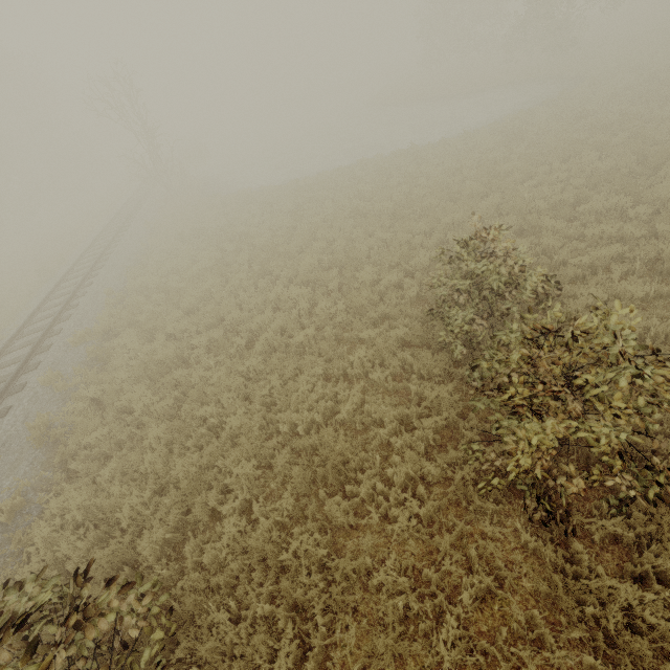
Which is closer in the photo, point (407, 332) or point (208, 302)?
point (407, 332)

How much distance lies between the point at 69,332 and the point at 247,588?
11601 mm

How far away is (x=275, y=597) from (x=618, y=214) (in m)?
11.9

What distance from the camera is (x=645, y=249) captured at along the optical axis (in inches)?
287

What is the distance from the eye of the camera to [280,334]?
30.5ft

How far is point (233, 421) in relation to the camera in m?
6.86

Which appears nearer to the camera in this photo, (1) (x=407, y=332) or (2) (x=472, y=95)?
(1) (x=407, y=332)

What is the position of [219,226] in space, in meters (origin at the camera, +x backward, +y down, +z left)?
(-18.30, -5.92, 6.32)

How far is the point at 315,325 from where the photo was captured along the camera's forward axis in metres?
9.23

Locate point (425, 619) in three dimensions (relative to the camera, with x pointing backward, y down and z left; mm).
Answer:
(-4082, 3463, -1103)

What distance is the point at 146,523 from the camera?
5.93 m

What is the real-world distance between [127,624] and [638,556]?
5923mm

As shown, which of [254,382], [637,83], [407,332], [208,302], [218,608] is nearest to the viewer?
[218,608]

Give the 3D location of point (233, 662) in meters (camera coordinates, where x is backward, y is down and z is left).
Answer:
(-4.14, 4.04, 1.25)

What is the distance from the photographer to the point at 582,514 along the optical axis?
14.9ft

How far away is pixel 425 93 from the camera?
1276 inches

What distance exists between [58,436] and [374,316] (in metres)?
8.26

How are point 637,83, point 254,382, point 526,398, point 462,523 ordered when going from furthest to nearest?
point 637,83 → point 254,382 → point 462,523 → point 526,398

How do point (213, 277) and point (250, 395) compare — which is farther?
point (213, 277)

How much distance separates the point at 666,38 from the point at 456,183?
21.9 meters

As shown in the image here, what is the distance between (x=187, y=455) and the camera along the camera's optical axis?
6.77 meters
